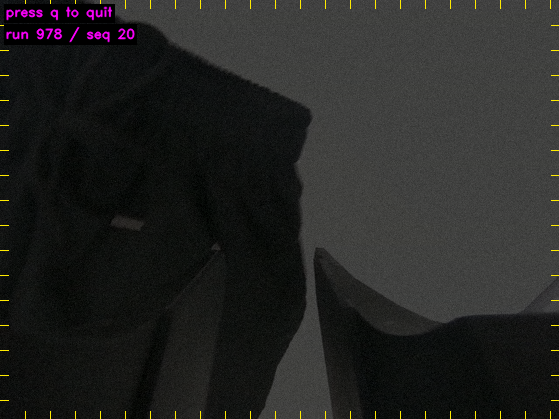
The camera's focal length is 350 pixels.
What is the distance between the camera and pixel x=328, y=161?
approx. 18.1 cm
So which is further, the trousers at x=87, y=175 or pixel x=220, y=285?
the trousers at x=87, y=175
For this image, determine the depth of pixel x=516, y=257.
approx. 18.0 cm
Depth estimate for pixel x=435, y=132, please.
approx. 16.5 cm
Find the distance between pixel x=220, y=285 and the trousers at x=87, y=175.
approx. 10.7 cm
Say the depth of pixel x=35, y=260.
approx. 19.5 cm
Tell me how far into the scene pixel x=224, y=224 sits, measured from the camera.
approx. 19.1 cm
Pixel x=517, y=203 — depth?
approx. 16.9 cm
